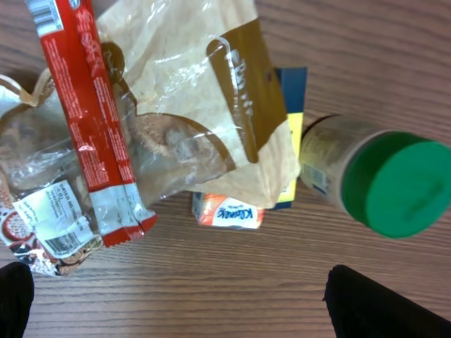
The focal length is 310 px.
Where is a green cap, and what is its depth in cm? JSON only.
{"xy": [402, 173], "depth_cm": 18.0}
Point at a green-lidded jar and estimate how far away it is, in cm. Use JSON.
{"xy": [383, 172], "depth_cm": 17.7}
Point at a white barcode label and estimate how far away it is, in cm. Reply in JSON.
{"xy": [49, 17], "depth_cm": 14.8}
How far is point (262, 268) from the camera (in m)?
0.290
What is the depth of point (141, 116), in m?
0.172
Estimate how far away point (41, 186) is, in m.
0.177
